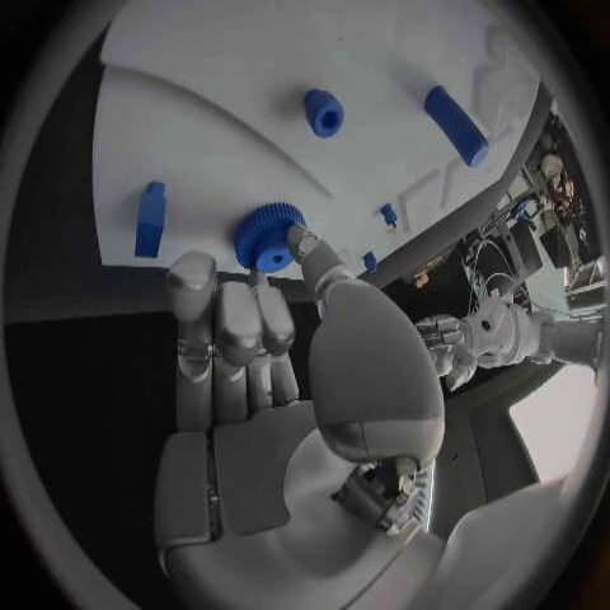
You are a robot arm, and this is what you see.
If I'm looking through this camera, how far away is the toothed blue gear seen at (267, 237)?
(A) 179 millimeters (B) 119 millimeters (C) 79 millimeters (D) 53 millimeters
B

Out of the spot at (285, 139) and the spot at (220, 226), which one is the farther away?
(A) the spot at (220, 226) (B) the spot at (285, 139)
A

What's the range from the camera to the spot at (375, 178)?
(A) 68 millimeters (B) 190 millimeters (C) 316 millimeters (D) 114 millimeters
D

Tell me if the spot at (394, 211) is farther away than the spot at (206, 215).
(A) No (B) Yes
B

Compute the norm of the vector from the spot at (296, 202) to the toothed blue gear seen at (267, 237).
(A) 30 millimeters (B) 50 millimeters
A

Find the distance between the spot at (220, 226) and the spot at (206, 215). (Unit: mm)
14 millimeters

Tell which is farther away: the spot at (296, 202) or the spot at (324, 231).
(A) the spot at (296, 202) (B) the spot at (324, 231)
B

